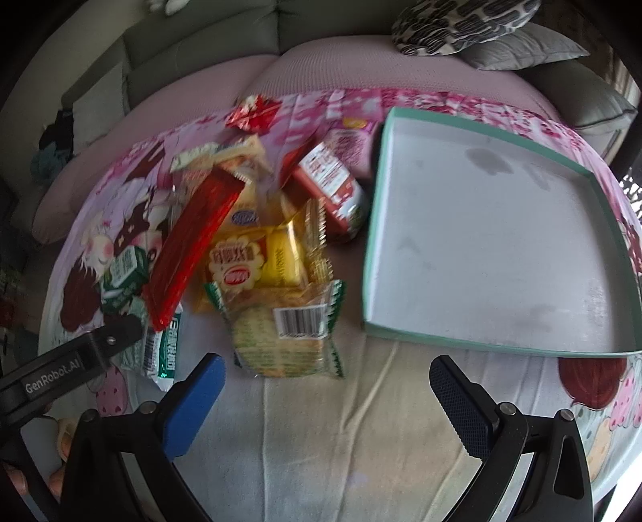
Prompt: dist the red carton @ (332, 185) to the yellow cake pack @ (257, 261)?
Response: 7.0 cm or so.

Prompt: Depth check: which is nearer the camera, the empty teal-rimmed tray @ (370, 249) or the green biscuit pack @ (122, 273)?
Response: The empty teal-rimmed tray is in front.

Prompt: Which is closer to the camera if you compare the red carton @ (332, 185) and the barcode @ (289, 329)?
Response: The barcode is closest.

